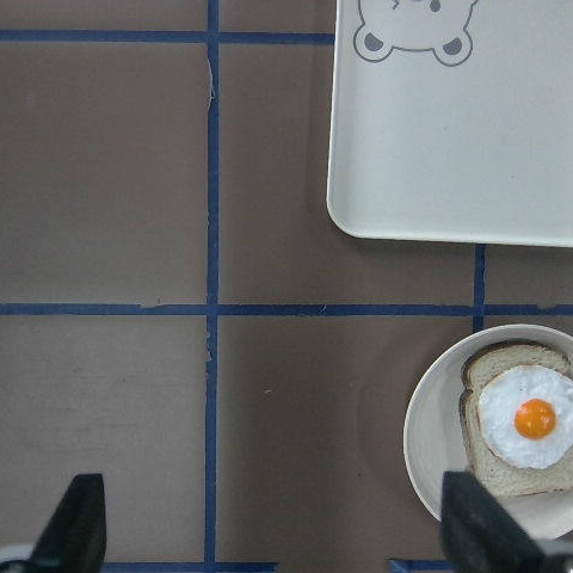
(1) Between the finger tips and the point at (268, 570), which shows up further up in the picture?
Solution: The finger tips
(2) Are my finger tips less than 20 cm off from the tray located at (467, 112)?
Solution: No
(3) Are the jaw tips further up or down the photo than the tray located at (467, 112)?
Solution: Down
